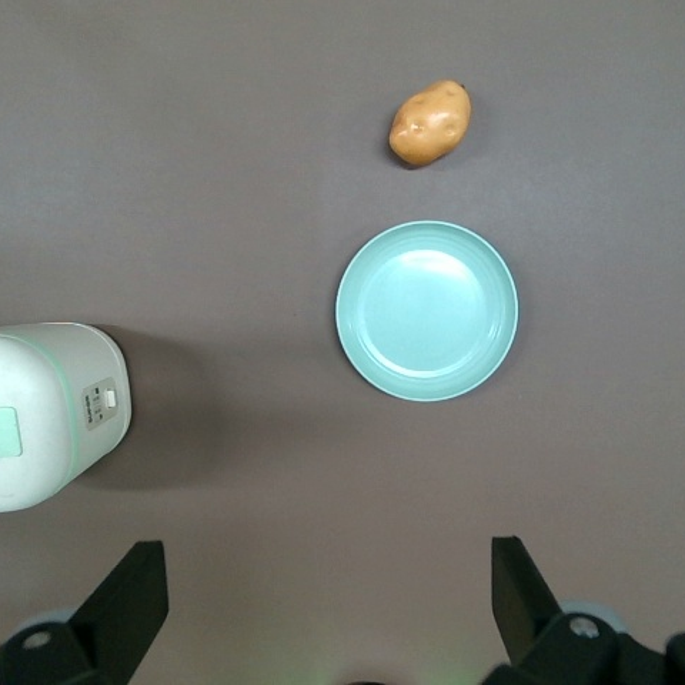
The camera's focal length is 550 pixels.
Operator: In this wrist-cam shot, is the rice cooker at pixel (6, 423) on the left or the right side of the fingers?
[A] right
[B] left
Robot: [B] left
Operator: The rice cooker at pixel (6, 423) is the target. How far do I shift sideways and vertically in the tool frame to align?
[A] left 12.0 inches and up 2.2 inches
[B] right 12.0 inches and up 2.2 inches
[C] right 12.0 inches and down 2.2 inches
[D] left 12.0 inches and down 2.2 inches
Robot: [D] left 12.0 inches and down 2.2 inches
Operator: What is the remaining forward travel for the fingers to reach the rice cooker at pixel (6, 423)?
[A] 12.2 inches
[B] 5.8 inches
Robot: [A] 12.2 inches
